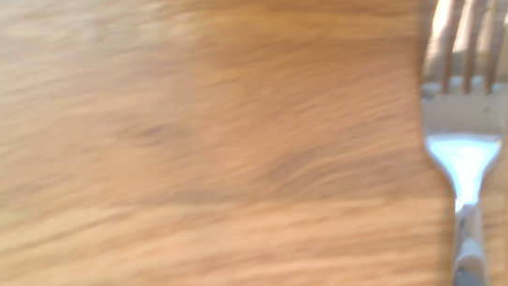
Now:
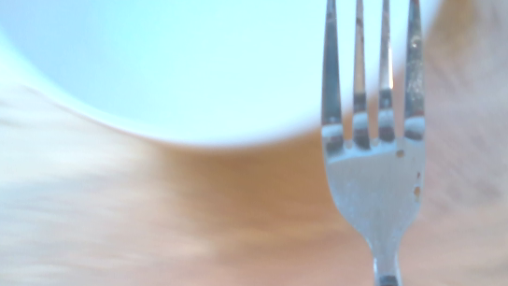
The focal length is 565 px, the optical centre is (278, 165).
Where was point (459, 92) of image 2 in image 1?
out of view
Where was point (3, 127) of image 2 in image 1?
out of view
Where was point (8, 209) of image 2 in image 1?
out of view
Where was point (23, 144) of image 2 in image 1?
out of view
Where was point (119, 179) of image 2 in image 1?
out of view
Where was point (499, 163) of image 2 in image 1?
out of view
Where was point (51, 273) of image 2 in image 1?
out of view
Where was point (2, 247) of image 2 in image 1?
out of view
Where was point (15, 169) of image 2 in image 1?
out of view
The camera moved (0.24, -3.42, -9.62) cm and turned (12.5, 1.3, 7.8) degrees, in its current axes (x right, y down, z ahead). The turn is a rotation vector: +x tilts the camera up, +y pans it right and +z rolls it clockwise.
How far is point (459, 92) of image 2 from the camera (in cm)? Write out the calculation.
Same point in image 1: out of view, so can't triangulate
Depth by eye ≈ 28.4 cm
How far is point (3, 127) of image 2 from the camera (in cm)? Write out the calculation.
Same point in image 1: out of view, so can't triangulate
Depth by eye ≈ 27.8 cm
